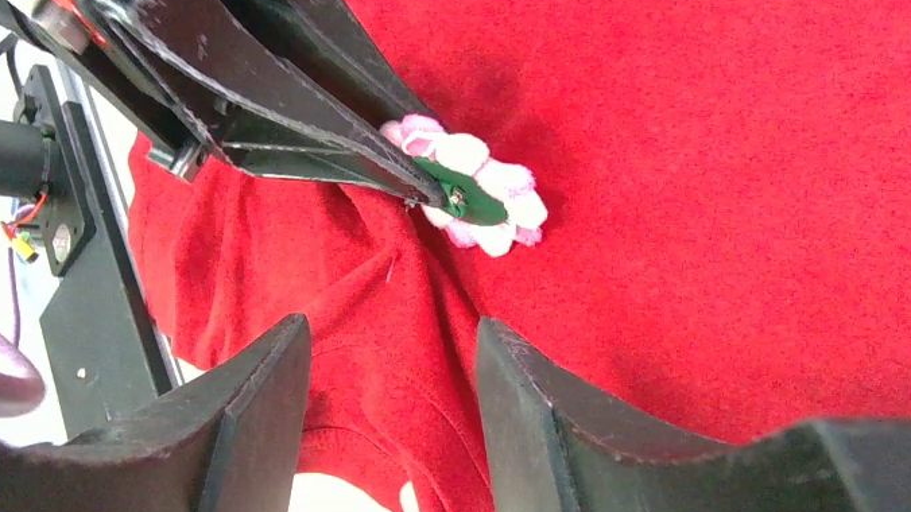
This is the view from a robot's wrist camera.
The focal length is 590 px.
* **left or right from the jaws to the garment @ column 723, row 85:** Right
* **estimated depth of the garment:** 7.1 inches
